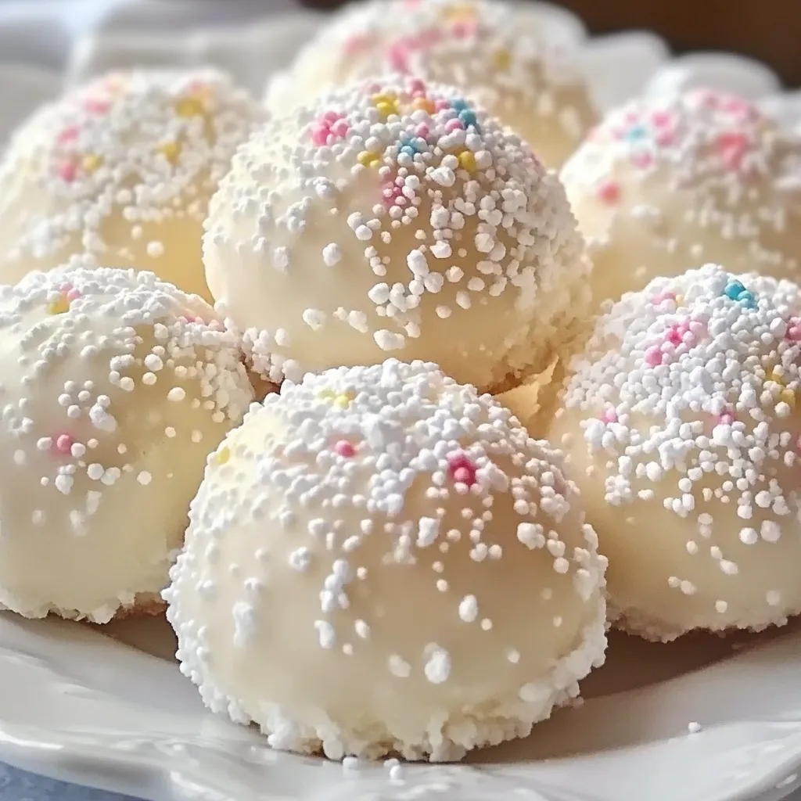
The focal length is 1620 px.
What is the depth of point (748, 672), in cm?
16.8
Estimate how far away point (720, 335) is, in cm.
17.2
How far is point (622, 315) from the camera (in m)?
0.18
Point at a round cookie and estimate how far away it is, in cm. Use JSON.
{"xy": [386, 571], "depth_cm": 15.1}
